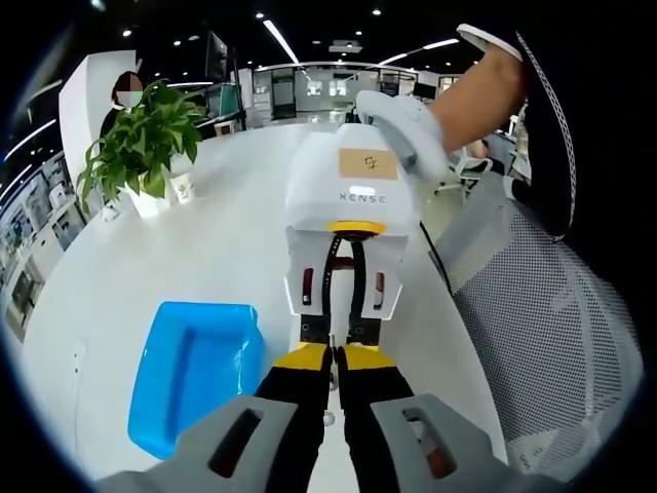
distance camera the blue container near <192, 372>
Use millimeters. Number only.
171
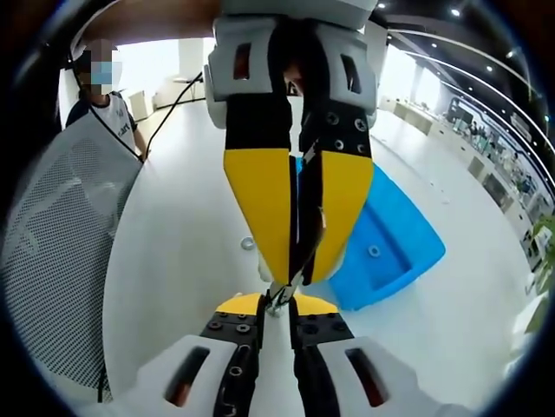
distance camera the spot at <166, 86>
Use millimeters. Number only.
2787
